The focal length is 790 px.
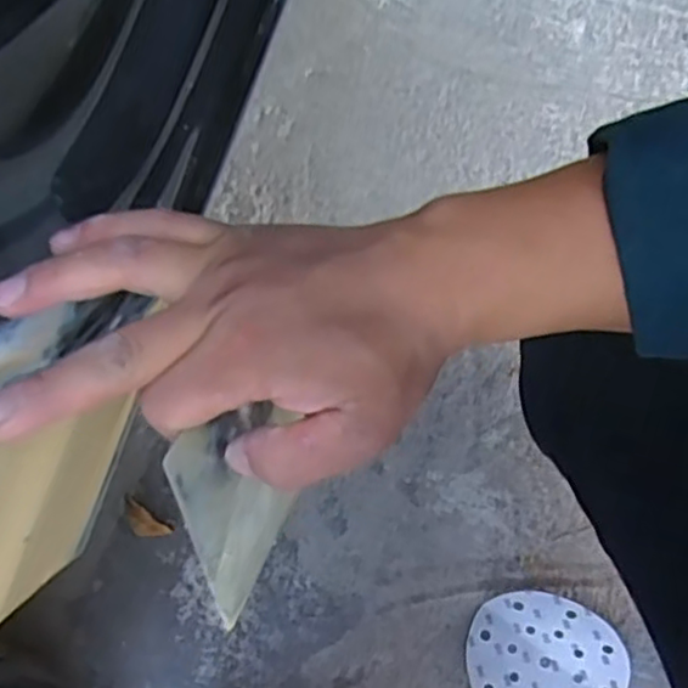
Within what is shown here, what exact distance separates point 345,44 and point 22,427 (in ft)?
2.391

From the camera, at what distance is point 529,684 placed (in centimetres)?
69.1

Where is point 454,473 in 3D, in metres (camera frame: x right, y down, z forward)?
(0.106, 0.125, 0.747)

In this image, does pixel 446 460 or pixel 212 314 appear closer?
pixel 212 314

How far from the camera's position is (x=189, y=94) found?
48.7 centimetres

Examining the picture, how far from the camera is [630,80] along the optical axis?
2.861ft

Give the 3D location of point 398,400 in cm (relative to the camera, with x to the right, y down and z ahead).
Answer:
(2.0, 2.1, 29.2)

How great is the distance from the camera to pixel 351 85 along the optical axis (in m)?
0.876

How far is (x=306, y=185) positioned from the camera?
84.2 cm

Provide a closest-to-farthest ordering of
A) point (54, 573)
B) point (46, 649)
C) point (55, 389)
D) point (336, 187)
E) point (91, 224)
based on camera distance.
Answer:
point (55, 389)
point (91, 224)
point (54, 573)
point (46, 649)
point (336, 187)

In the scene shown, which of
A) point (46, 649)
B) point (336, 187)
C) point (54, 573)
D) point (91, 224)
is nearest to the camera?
point (91, 224)

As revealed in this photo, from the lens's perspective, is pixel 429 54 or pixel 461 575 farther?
pixel 429 54

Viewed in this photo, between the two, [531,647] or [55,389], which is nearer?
[55,389]

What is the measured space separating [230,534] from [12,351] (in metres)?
0.111

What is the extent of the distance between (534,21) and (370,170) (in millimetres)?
260

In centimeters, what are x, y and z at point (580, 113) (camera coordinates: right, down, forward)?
(25.5, -24.7, 85.6)

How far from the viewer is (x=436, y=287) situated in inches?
11.79

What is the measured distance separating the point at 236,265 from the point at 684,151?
0.172 m

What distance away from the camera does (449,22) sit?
896mm

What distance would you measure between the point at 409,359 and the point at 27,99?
249 millimetres

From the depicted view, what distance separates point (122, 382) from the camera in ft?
0.938

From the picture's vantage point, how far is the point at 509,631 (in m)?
0.703

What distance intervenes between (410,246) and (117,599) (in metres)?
0.547
